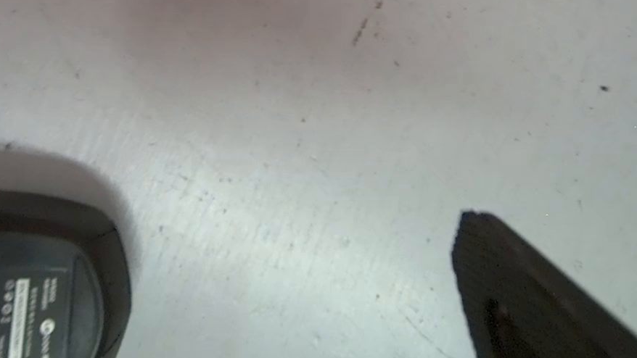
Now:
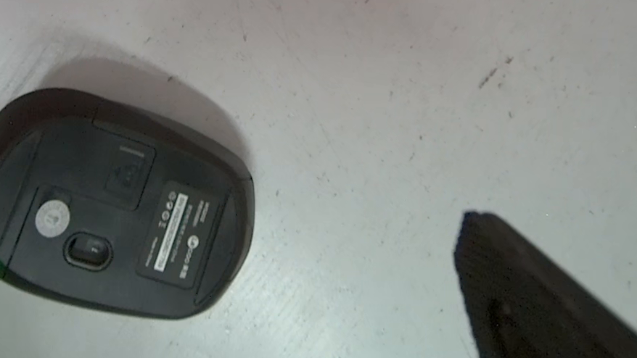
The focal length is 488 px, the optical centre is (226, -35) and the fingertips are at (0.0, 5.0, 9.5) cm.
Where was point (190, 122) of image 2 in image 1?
[40, 186]
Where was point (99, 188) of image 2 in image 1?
out of view
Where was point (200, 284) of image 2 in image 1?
out of view
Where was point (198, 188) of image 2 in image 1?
[39, 266]
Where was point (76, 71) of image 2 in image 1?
out of view
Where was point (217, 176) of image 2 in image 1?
[58, 246]
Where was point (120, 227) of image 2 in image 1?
out of view
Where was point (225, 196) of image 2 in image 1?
[74, 264]
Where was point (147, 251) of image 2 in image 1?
out of view
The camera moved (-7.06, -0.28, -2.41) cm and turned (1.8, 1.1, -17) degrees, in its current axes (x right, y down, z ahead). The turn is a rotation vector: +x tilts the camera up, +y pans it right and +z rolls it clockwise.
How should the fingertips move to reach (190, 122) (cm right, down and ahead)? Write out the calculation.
Match in image 1: (40, 186)
Lens distortion: small
Without the rotation = (40, 186) rotated by (-1.8, -1.1, 17) degrees = (-33, 139)
Shift in x = -33 - 190 = -223 px
Pixels from centre = -33 - 226 = -259 px
Depth = (focal length × move right - pixels from centre × move ahead) / shift = (488 × (-7.06) - (-259) × (-2.41)) / (-223) = (-3445.28 - 624.19) / (-223) = -4069.47 / (-223) = 18.2 cm
Right of the camera ≈ -1.3 cm
Down from the camera ≈ 5.5 cm
From the fingertips = (right, down, depth) - fingertips = (-1.3, 5.5, 18.2) - (0.0, 5.0, 9.5) = (-1.3, 0.5, 8.7) cm
Between the fingers? no
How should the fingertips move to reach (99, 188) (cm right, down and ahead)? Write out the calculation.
Match in image 1: out of view, so can't triangulate
Depth by eye ≈ 15.6 cm
Right of the camera ≈ -4.1 cm
Down from the camera ≈ 6.7 cm
From the fingertips = (right, down, depth) - fingertips = (-4.1, 6.7, 15.6) - (0.0, 5.0, 9.5) = (-4.1, 1.7, 6.1) cm
Between the fingers? no
